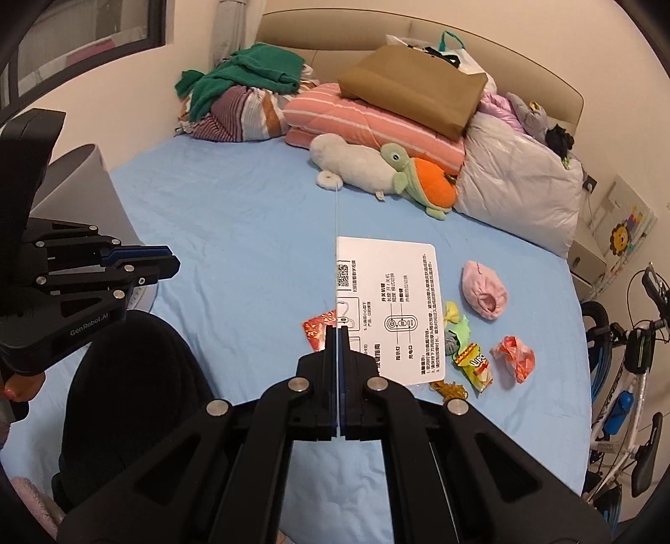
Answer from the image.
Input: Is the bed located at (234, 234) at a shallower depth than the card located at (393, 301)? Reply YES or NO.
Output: NO
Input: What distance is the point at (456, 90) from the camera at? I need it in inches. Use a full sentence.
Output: Relative to the camera, the point at (456, 90) sits at a depth of 23.1 in.
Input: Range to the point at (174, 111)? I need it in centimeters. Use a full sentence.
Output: The point at (174, 111) appears at a camera distance of 88.3 cm.
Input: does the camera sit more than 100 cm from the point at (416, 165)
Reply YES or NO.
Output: NO
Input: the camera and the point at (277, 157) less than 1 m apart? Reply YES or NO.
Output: YES
